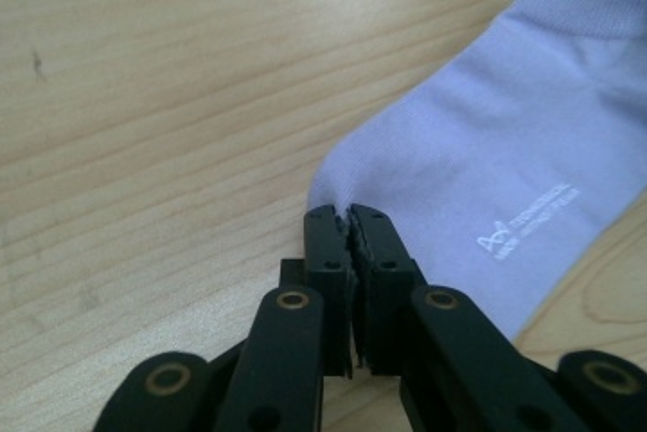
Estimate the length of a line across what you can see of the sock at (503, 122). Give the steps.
Actual size: about 8.3 cm
Endpoints: (445, 66), (608, 223)
Size in the image = sqrt((608 - 445)^2 + (223 - 66)^2) = 226 px
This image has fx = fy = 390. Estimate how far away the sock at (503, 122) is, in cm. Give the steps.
Depth = focal length * actual size / size in the image = 390 * 8.3 / 226 = 14.3 cm
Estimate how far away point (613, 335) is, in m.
0.125
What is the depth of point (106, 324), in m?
0.119
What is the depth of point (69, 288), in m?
0.122
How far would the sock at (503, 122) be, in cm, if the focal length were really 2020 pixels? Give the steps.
Depth = focal length * actual size / size in the image = 2020 * 8.3 / 226 = 74.2 cm
